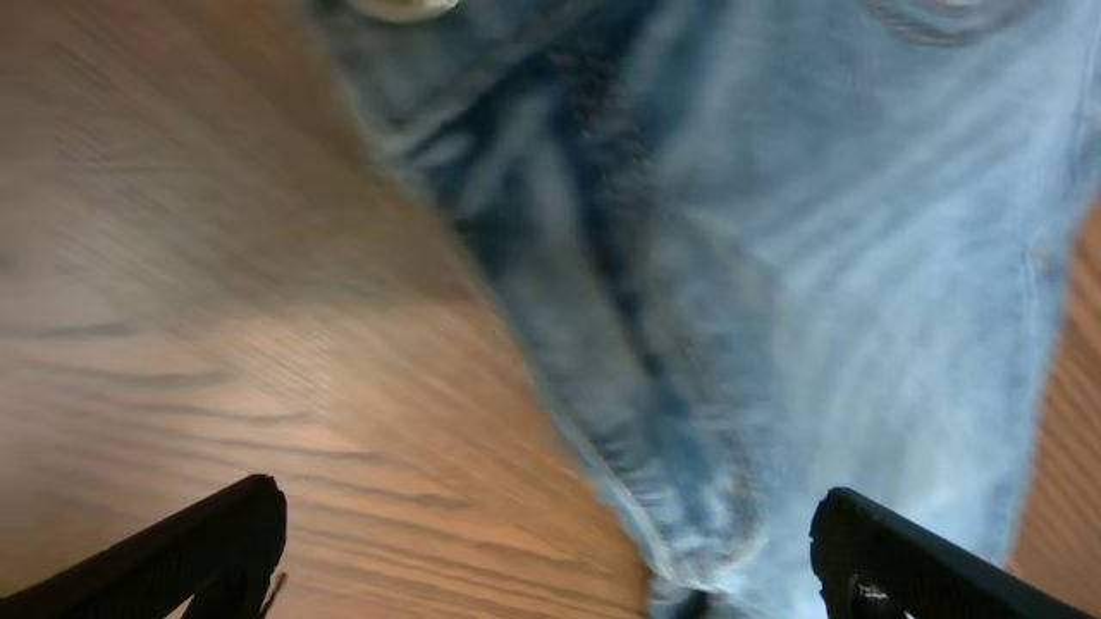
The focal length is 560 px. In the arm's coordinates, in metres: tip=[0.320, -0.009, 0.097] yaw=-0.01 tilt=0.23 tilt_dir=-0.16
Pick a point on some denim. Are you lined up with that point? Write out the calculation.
Denim: at (759, 188)
Going straight down, the gripper lands at: (477, 263)
Offset right in the picture ≈ 0.100 m
Offset up in the picture ≈ 0.020 m
Picture right, in the arm's axes = (cos(yaw), sin(yaw)) = (cos(-0.01), sin(-0.01)) = (1.000, -0.010)
Picture up, in the arm's axes = (-sin(yaw), cos(yaw)) = (0.010, 1.000)
Move = offset right × picture right + offset up × picture up = 0.100 × (1.000, -0.010) + 0.020 × (0.010, 1.000) = (0.100, 0.019) m
Goal = tip + move = (0.320, -0.009) + (0.100, 0.019) = (0.420, 0.010) m
Length of the move = √(0.100² + 0.019²) = 0.102 m
Lined up (within 0.02 m)? 0.102 ≥ 0.02, so no
